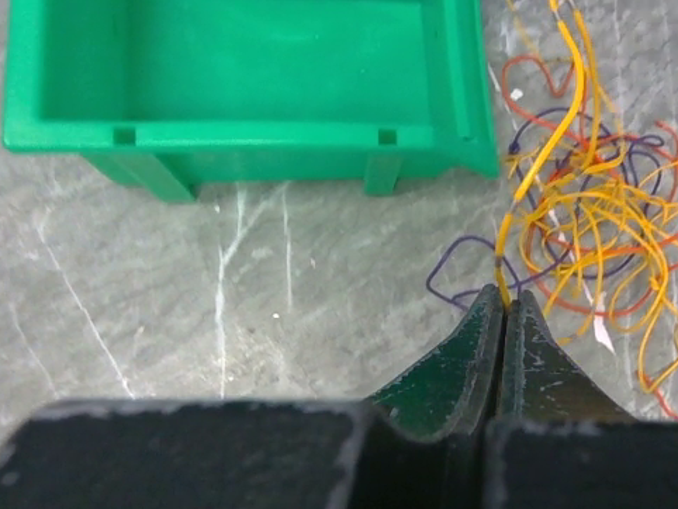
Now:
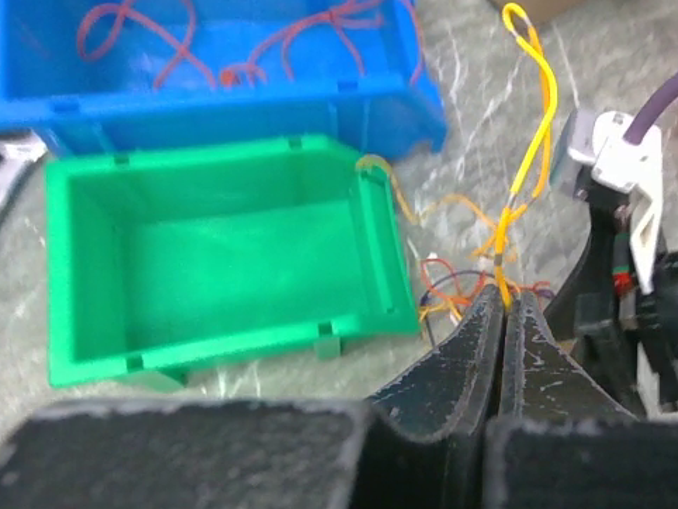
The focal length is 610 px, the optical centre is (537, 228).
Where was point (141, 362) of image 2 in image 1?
[133, 137]
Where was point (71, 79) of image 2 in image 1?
out of view
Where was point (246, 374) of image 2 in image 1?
[272, 198]
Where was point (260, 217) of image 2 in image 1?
[308, 5]
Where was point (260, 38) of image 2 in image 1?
out of view
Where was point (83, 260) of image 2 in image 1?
out of view
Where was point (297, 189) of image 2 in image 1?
out of view
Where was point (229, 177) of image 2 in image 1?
out of view
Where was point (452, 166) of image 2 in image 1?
out of view
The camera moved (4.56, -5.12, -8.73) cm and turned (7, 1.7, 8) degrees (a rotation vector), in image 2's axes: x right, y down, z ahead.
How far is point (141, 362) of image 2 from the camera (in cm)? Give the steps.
Match in image 1: (133, 137)
Lens distortion: small
Corrected for the turn = (133, 137) rotated by (-7, -1.7, -8) degrees = (105, 270)
Shift in y = 270 - 362 = -92 px
Pixels from centre = 270 - 228 = 42 px
Depth = (focal length · move down - pixels from centre · move ahead) / shift = (610 · (-5.12) - 42 · (-8.73)) / (-92) = (-3123.2 - (-366.66)) / (-92) = -2756.54 / (-92) = 30.0 cm
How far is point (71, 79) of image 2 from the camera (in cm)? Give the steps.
Match in image 1: out of view, so can't triangulate
Depth ≈ 36.9 cm
